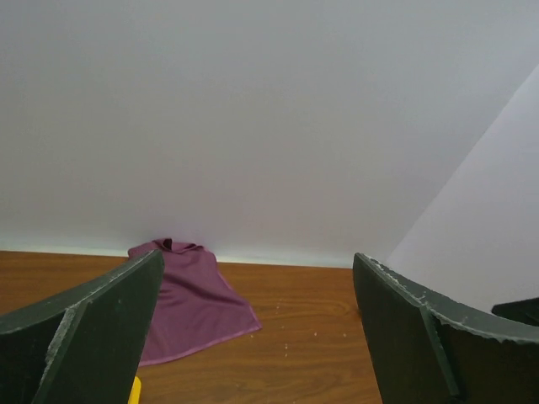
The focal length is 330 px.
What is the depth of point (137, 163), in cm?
66.0
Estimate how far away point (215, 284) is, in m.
0.799
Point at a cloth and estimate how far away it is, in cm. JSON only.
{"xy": [199, 313], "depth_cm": 72.0}
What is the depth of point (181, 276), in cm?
75.2
